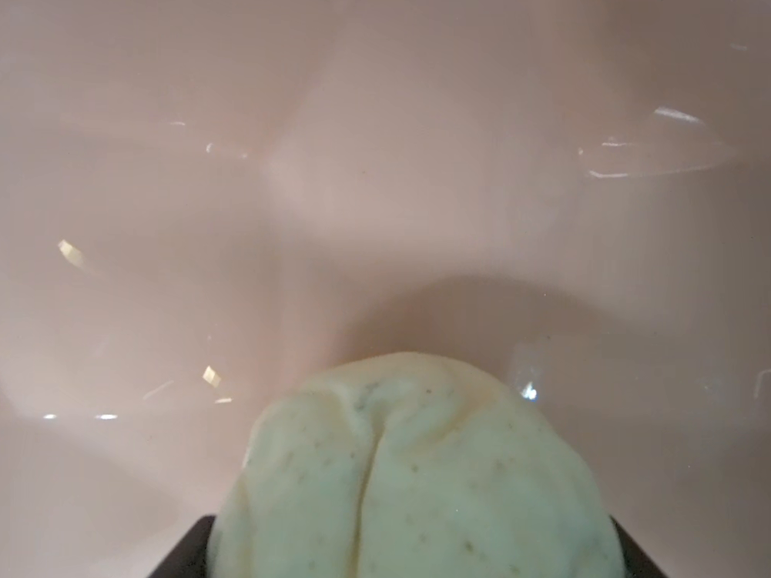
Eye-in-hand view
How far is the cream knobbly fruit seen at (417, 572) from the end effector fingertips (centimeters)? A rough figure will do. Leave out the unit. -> 3
